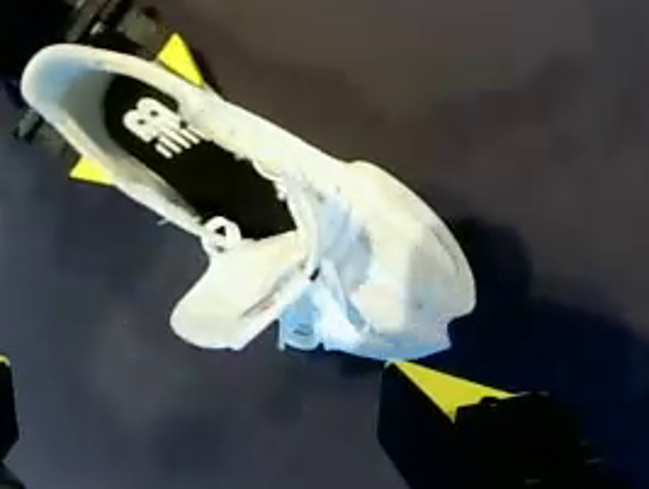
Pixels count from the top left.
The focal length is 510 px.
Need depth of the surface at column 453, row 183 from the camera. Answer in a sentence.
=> Its depth is about 32.2 cm.
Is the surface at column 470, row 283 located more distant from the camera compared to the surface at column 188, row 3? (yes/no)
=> No
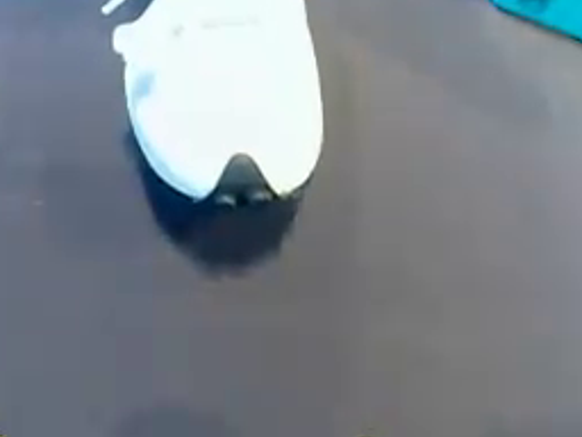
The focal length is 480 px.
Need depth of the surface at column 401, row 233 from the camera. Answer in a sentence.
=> Its depth is about 29.2 cm.
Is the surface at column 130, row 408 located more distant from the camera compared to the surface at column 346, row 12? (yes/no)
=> No
